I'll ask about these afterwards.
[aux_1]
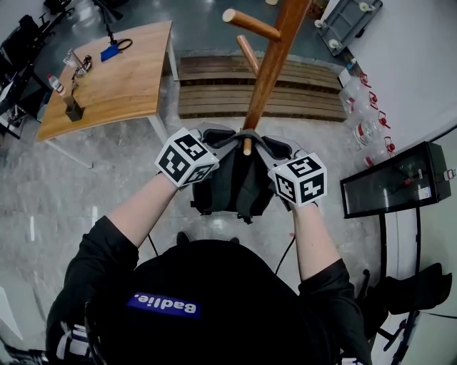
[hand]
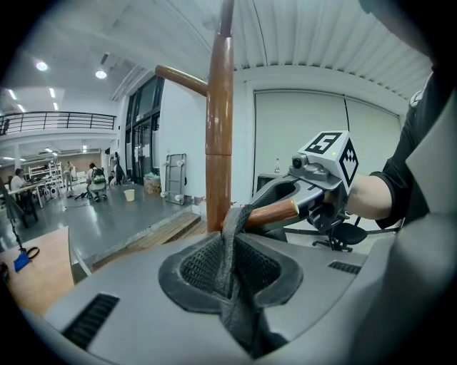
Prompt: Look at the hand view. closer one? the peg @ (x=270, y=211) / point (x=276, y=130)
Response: the peg @ (x=270, y=211)

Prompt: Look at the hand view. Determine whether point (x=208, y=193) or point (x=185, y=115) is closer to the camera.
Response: point (x=208, y=193)

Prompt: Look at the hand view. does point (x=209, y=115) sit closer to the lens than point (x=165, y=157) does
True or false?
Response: true

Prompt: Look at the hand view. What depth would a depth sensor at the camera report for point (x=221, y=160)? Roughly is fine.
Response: 0.11 meters

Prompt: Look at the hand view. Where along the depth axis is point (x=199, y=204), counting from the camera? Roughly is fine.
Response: 2.06 meters

